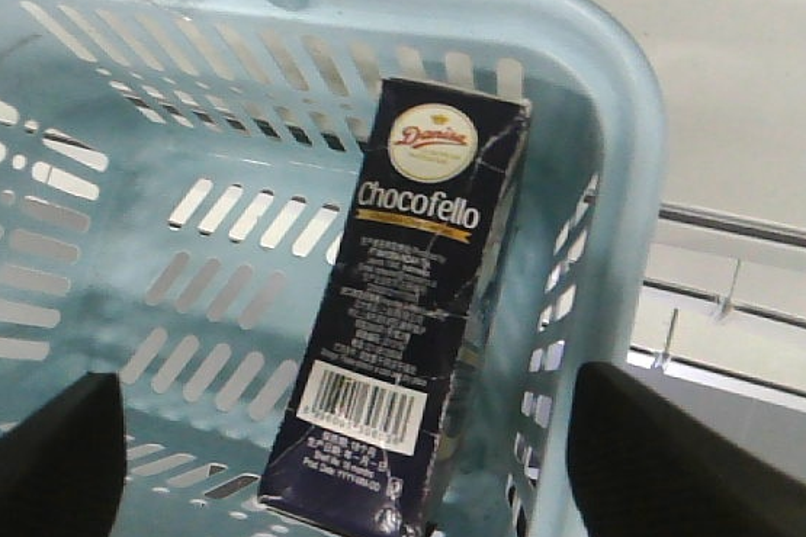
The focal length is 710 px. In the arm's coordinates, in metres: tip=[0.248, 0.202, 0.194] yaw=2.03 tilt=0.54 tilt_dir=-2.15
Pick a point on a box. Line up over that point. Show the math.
Box: at (410, 308)
Spot straight below the gripper: (404, 387)
Offset right in the image ≈ 0.002 m
Offset up in the image ≈ 0.019 m
Image right, in the arm's axes = (cos(yaw), sin(yaw)) = (cos(2.03), sin(2.03)) = (-0.443, 0.896)
Image up, in the arm's axes = (-sin(yaw), cos(yaw)) = (-0.896, -0.443)
Move = offset right × image right + offset up × image up = 0.002 × (-0.443, 0.896) + 0.019 × (-0.896, -0.443) = (-0.018, -0.007) m
Target = tip + move = (0.248, 0.202) + (-0.018, -0.007) = (0.230, 0.195) m
Length of the move = √((-0.018)² + (-0.007)²) = 0.019 m
Lined up already (within 0.02 m)? 0.019 < 0.02, so yes
